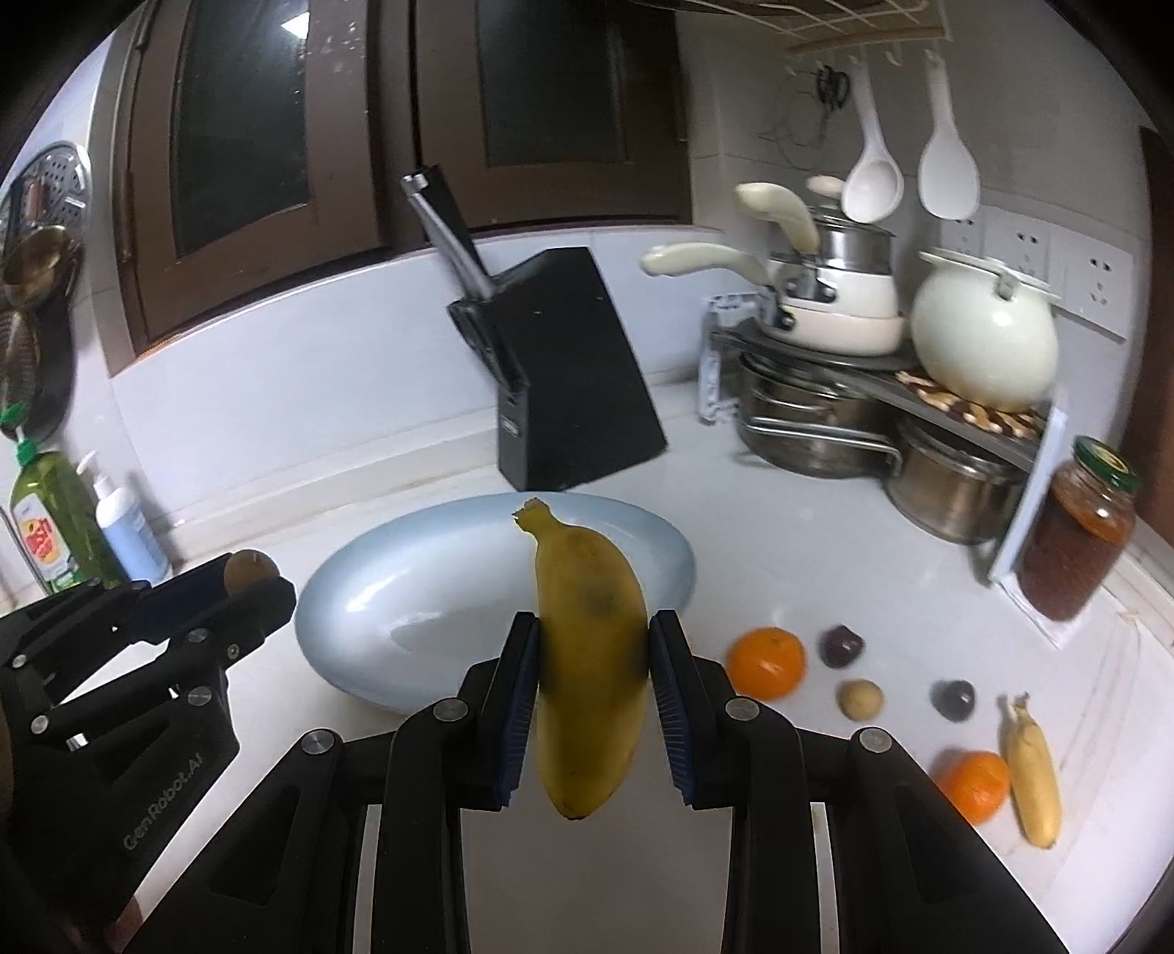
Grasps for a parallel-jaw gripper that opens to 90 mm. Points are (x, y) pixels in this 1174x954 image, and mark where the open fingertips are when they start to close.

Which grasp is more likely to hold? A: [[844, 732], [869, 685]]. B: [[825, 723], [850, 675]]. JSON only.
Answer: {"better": "A", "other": "slips"}

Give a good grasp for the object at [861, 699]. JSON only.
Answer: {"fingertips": [[836, 749], [874, 671]]}

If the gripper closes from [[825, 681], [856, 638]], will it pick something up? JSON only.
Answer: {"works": true}

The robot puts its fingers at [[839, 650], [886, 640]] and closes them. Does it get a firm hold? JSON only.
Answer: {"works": false, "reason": "finger_hits_object"}

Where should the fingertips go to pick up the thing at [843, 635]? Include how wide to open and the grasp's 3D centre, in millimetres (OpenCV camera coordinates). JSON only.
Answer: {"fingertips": [[812, 638], [868, 671]], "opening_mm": 47, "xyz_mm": [163, 99, 257]}

